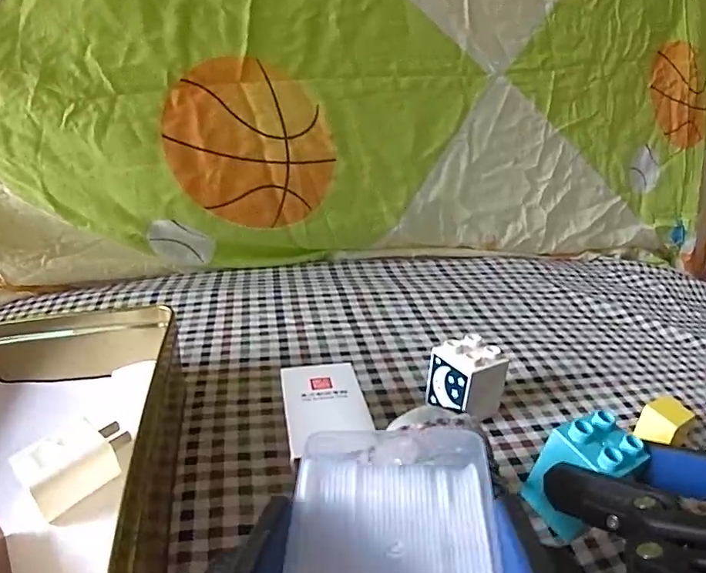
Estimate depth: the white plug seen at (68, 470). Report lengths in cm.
16.9
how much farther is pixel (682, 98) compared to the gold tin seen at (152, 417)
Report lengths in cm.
31.2
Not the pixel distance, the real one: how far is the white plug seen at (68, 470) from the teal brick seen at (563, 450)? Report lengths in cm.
20.6
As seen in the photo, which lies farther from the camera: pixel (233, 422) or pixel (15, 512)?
pixel (233, 422)
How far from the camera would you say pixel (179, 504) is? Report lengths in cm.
18.5
